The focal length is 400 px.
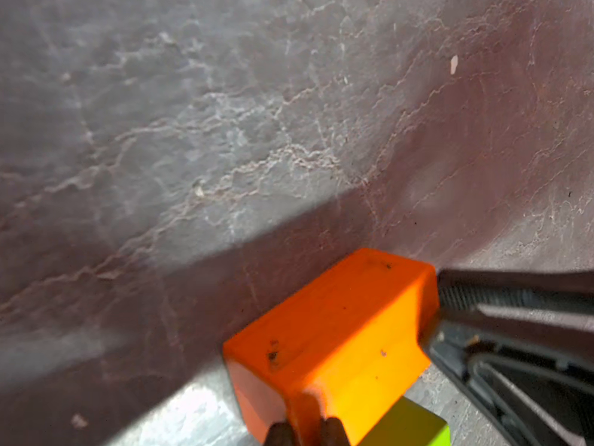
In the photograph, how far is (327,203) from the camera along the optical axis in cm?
13.0

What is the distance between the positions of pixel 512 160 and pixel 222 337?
0.600ft

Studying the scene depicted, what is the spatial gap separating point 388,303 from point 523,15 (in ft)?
0.58

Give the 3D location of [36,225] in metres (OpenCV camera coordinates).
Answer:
(-0.051, 0.000, 0.080)

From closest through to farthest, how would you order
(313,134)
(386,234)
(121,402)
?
(121,402), (313,134), (386,234)

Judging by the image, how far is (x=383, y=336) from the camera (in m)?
0.11

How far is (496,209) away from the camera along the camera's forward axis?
210mm

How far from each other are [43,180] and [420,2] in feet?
0.44

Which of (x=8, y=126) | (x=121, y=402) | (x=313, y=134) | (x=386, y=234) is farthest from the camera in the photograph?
(x=386, y=234)

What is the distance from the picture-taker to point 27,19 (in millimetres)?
74

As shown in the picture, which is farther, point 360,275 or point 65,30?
point 360,275

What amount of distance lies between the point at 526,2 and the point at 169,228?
0.689ft

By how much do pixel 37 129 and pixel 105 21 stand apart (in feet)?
0.08

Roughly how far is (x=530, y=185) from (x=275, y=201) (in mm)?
188

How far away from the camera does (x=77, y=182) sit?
83 millimetres

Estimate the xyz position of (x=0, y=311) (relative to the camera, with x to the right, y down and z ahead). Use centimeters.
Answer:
(-5.6, 1.5, 7.8)

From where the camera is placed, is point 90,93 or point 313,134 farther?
point 313,134

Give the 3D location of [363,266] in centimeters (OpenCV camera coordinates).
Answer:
(2.1, 1.3, 12.9)

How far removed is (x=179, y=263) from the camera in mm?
100

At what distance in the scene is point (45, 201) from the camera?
8.0 centimetres

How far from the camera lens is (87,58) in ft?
0.27

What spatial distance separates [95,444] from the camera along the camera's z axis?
3.68 inches

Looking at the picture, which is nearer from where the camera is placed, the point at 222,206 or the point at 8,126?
the point at 8,126
